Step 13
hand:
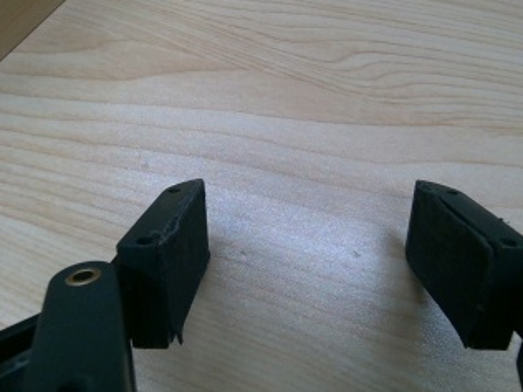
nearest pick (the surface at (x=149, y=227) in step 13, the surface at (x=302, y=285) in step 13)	The surface at (x=149, y=227) in step 13.
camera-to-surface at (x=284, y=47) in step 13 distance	150 mm.
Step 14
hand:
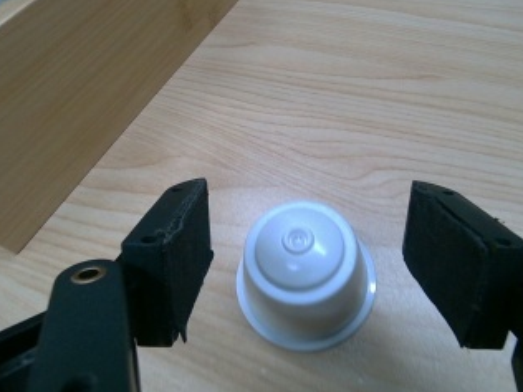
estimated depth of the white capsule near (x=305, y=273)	109 mm.
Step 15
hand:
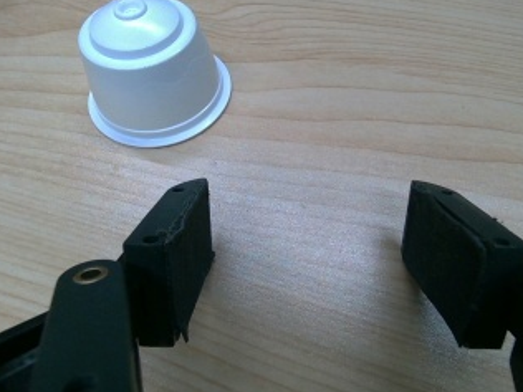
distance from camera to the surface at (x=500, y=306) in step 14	67 mm.
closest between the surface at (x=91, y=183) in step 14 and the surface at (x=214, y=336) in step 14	The surface at (x=214, y=336) in step 14.
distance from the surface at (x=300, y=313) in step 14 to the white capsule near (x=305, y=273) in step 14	14 mm.
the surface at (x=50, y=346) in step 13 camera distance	50 mm.
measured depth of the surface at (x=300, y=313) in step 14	112 mm.
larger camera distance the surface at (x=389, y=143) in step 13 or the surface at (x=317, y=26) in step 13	The surface at (x=317, y=26) in step 13.
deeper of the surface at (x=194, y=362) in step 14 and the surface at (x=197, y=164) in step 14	The surface at (x=197, y=164) in step 14.
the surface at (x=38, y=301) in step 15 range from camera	103 mm.
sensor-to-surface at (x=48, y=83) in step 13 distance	144 mm.
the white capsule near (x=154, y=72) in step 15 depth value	110 mm.
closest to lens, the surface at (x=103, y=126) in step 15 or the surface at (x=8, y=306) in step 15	The surface at (x=8, y=306) in step 15.
